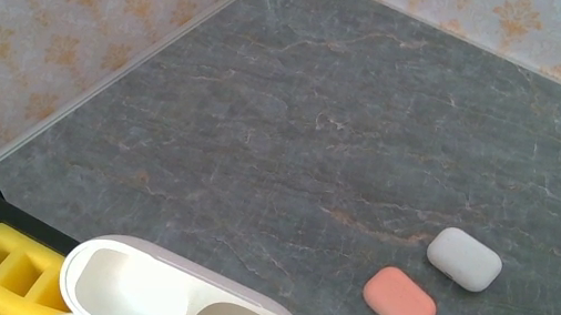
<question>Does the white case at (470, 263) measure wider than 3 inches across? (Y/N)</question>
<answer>N.</answer>
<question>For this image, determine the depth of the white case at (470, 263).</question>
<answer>15 inches.</answer>
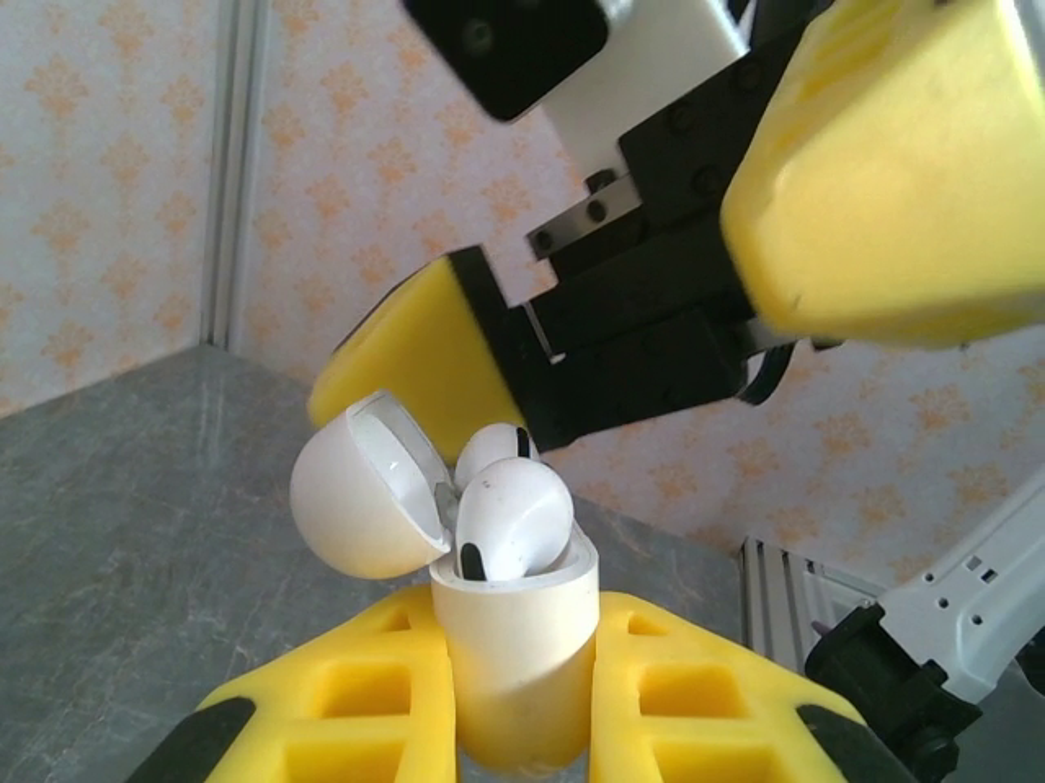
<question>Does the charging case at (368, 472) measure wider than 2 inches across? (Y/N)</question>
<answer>N.</answer>
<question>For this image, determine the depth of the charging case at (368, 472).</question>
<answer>3 inches.</answer>
